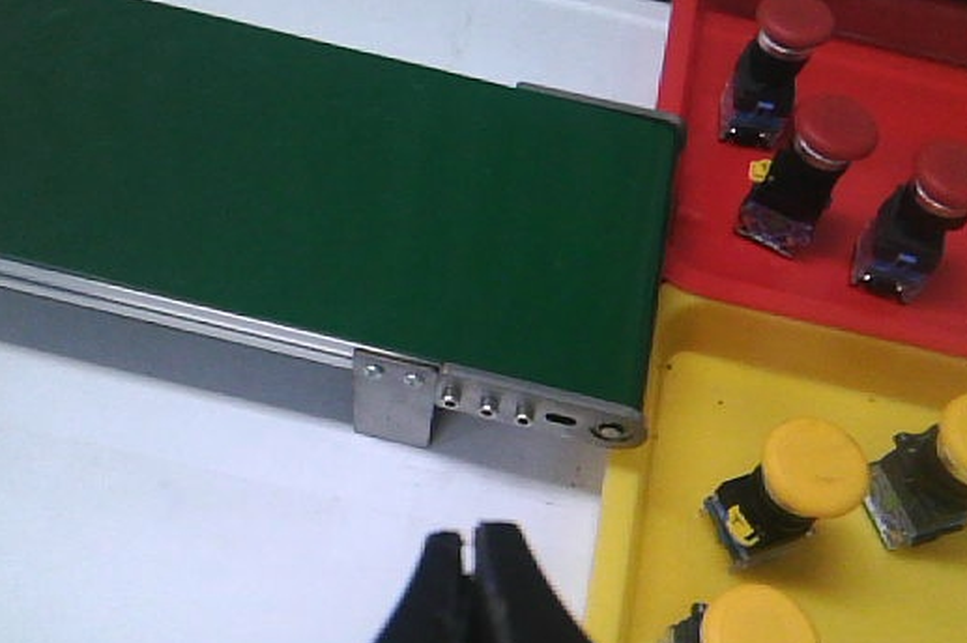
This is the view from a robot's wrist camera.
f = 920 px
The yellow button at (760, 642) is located 20.7cm from the end effector's fingertips.
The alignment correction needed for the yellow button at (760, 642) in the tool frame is 8.9cm right and 11.8cm down.
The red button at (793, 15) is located 41.6cm from the end effector's fingertips.
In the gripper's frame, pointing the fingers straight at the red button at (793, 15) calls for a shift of 15.3cm right and 6.4cm up.
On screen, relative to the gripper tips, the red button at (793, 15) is higher.
